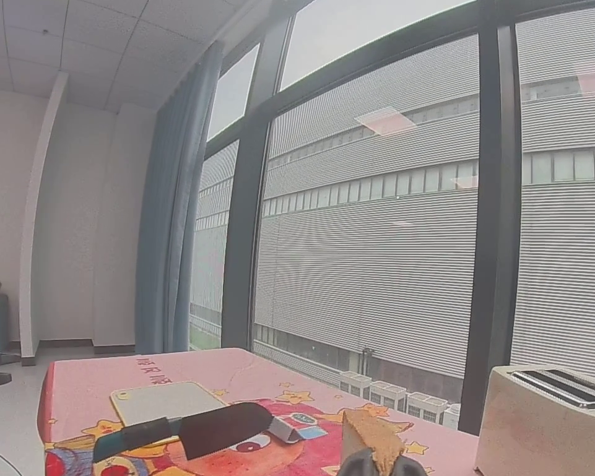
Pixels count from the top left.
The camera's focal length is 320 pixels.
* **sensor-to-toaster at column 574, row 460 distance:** 17.1 cm
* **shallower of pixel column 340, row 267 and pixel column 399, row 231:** pixel column 399, row 231
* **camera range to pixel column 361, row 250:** 124.6 cm
